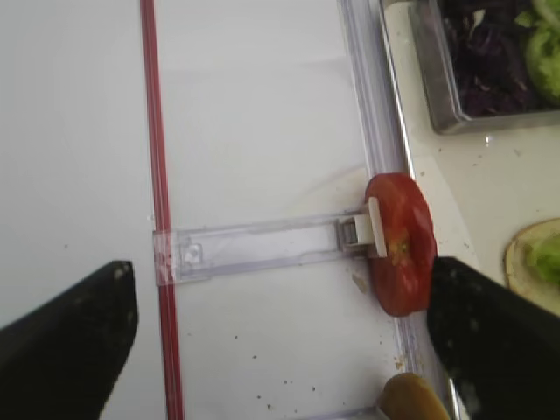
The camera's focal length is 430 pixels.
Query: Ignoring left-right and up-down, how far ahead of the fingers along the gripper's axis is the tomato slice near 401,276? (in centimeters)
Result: 12.3 cm
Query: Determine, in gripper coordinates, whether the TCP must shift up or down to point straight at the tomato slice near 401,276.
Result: down
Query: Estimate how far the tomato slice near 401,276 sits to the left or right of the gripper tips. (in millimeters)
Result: right: 74 mm
